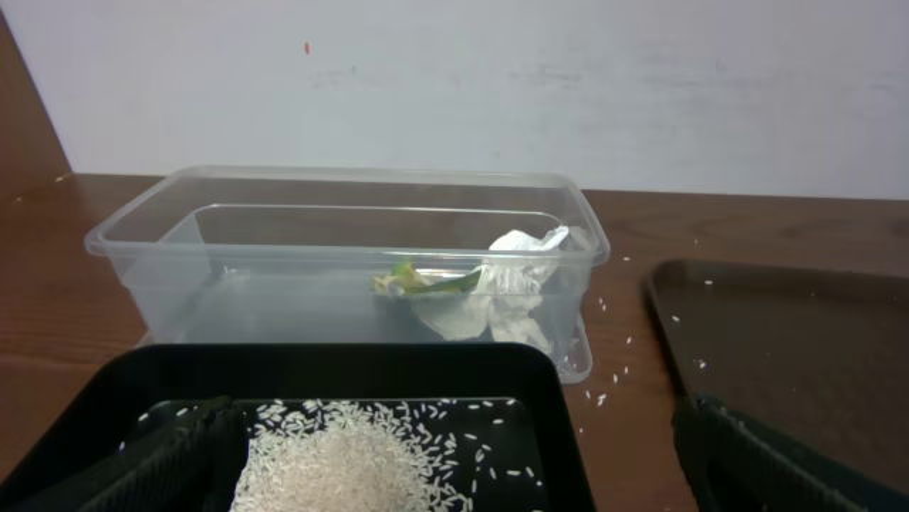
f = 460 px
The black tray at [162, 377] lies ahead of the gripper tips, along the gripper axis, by 15.6cm.
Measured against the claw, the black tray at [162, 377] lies left.
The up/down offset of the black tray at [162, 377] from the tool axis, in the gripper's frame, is 12.5cm down.
